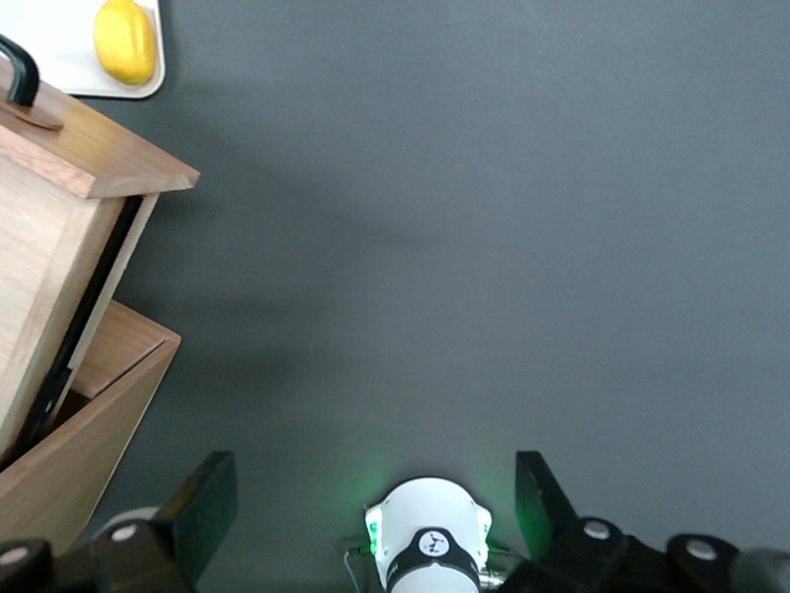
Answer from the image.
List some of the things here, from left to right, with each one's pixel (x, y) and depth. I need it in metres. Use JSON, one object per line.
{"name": "white tray", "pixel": [57, 35], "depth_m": 0.508}
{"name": "wooden box", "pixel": [77, 199], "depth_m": 0.280}
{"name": "yellow lemon", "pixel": [124, 33], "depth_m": 0.482}

